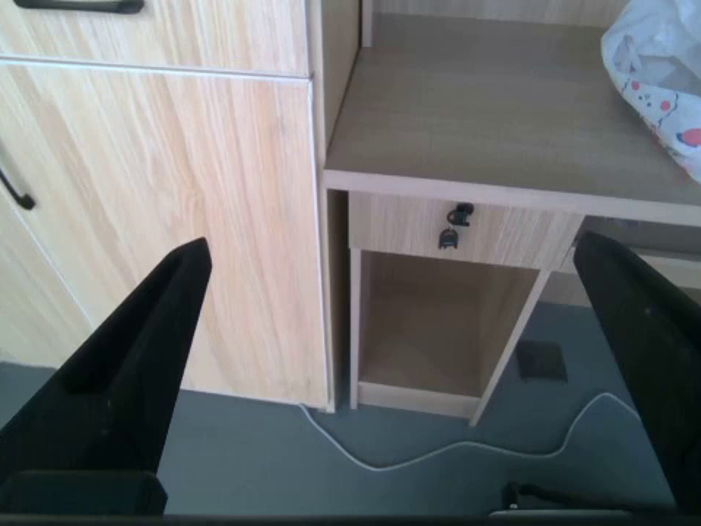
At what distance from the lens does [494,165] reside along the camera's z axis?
1.925 feet

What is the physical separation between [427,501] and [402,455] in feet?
0.34

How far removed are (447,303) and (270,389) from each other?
0.46m

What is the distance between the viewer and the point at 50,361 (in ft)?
3.39

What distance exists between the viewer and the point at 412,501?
3.197 feet

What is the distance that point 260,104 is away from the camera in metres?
0.52

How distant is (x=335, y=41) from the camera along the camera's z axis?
1.808ft

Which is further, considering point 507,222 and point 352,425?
point 352,425

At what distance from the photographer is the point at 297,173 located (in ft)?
1.90

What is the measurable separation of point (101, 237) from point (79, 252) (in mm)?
63

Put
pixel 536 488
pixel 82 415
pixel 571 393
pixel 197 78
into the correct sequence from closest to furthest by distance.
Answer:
pixel 82 415, pixel 197 78, pixel 536 488, pixel 571 393

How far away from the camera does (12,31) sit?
486 millimetres

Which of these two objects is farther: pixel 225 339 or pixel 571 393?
pixel 571 393

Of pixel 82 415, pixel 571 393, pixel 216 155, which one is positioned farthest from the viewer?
pixel 571 393

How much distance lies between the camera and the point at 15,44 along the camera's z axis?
0.50 meters

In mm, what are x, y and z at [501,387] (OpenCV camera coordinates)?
(357, 297, 1133)

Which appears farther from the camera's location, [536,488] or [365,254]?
[536,488]

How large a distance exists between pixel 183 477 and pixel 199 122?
78.3 cm

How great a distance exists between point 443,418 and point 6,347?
96.9 centimetres

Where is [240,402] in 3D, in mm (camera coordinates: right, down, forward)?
(-255, 325, 1103)

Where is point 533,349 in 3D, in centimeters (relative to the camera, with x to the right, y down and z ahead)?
(45.4, 21.8, 119.2)

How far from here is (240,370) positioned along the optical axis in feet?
3.11

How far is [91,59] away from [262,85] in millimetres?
180
